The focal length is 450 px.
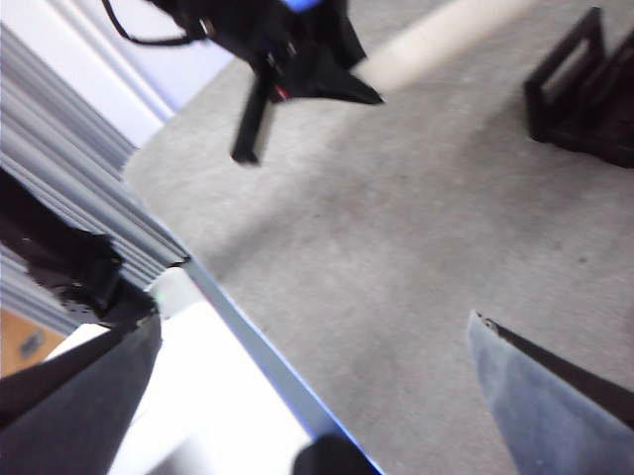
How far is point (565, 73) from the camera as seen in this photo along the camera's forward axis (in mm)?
486

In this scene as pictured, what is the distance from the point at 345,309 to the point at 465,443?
17.3cm

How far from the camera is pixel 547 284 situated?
400 millimetres

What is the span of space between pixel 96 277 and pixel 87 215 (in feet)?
3.631

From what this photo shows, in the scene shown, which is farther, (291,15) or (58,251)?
(58,251)

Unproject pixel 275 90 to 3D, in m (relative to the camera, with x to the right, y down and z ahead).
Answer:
(-0.040, -0.119, 0.366)

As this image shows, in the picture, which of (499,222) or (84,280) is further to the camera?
(84,280)

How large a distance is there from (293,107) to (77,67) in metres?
0.876

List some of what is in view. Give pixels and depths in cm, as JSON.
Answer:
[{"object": "plate", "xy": [446, 36], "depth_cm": 33.8}]

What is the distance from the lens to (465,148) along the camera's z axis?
527 mm

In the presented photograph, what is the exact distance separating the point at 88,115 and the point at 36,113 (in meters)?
0.135

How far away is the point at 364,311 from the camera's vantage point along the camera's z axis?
46.7 cm

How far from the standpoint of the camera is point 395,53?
0.346m

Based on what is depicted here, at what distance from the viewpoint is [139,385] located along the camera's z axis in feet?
0.376

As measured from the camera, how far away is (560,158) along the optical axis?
464 mm

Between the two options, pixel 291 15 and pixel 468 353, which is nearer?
pixel 291 15

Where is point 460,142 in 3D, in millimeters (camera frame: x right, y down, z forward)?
(162, -113, 537)

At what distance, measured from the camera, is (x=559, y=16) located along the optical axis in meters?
0.579
